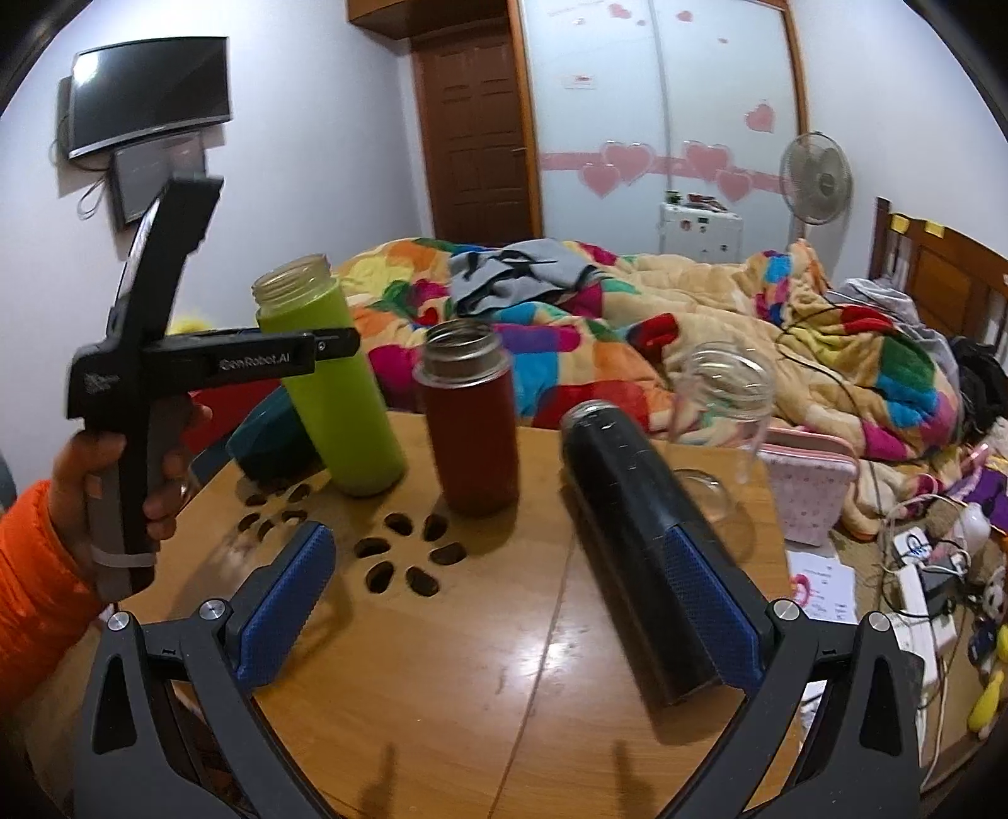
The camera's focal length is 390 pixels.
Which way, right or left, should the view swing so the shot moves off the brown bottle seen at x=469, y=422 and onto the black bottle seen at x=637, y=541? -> right
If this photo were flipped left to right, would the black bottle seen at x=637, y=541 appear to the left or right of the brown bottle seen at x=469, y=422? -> left
